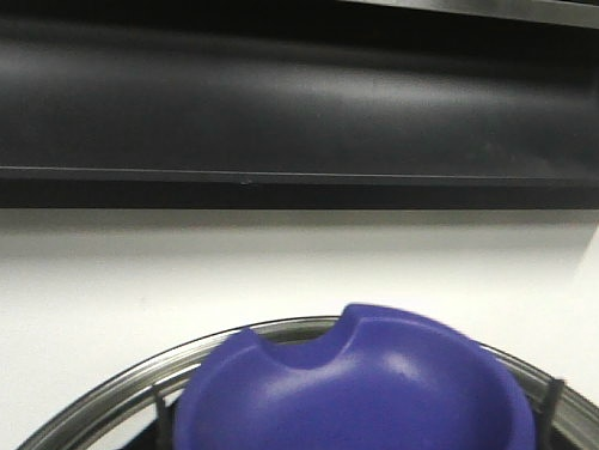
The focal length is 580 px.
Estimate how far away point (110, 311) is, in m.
0.405
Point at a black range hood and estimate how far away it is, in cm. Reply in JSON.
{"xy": [321, 104], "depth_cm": 38.4}
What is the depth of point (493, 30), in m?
0.428
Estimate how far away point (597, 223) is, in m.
0.509
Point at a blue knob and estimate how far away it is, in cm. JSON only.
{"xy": [368, 448], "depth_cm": 10.1}
